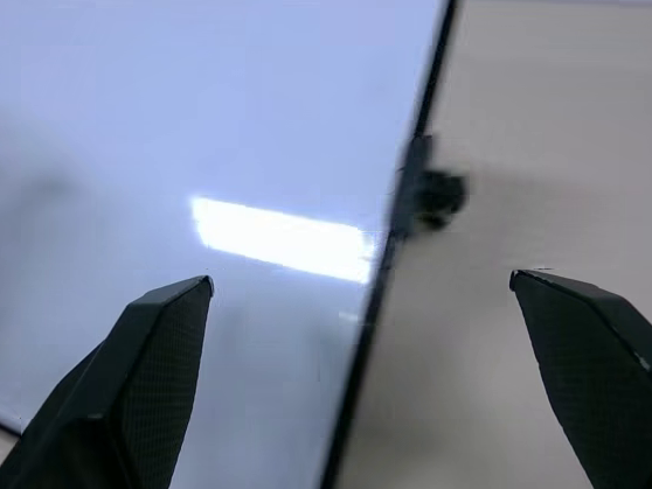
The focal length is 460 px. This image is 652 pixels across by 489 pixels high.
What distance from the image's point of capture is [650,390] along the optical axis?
0.065 meters

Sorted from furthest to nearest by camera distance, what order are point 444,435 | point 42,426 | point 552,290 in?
point 444,435, point 552,290, point 42,426

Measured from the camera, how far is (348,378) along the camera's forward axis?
0.143 meters

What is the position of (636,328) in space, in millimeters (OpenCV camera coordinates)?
(49, 13, 74)

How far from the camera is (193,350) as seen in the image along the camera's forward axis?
9.1 cm

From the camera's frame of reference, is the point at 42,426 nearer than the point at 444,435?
Yes

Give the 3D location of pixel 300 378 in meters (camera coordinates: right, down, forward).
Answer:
(-0.008, 0.042, 0.144)

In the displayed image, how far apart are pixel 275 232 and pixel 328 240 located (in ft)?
0.067

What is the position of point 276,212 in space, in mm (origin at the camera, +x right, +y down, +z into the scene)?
(-18, -12, 169)

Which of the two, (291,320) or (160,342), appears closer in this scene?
(160,342)

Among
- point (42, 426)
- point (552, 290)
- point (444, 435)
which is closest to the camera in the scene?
point (42, 426)

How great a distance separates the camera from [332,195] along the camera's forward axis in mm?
166

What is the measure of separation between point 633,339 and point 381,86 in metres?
0.125

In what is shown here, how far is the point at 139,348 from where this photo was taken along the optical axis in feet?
0.223

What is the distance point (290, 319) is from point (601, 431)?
0.097 meters

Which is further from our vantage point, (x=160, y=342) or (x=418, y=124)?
(x=418, y=124)

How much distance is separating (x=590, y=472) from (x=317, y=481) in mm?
81

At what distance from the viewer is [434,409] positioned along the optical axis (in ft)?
0.509

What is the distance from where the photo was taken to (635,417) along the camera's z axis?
0.068 metres

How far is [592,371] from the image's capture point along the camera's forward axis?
7.7 centimetres

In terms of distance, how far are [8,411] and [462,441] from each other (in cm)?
17.6

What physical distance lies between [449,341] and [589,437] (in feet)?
0.294

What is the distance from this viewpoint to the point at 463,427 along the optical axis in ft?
0.494
